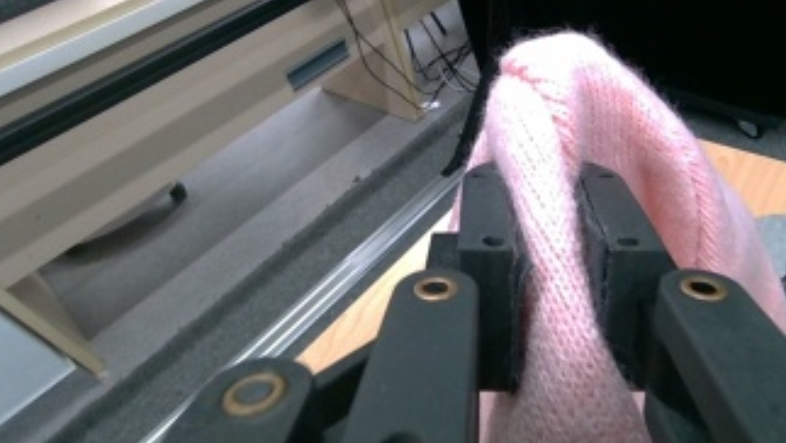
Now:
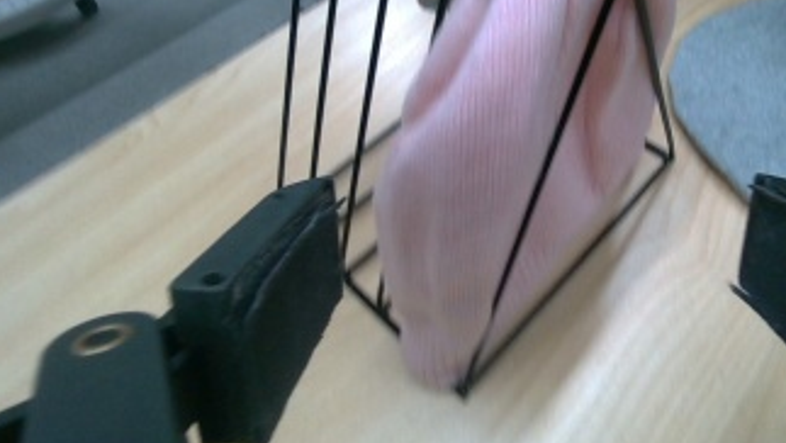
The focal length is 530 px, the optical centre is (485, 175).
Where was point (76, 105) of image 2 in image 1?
[172, 286]
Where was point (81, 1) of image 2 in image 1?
[174, 190]
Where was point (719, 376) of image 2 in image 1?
out of view
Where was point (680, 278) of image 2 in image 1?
out of view
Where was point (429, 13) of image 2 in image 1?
hidden
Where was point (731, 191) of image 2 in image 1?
hidden
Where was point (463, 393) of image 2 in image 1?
out of view
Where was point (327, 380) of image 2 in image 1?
out of view
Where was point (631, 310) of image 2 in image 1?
out of view
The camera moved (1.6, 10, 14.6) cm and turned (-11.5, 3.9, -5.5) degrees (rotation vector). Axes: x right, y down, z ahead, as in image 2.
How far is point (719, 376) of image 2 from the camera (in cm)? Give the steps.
Match in image 1: out of view, so can't triangulate
Depth ≈ 25.0 cm
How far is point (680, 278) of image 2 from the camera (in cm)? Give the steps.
Match in image 1: out of view, so can't triangulate
Depth ≈ 28.2 cm
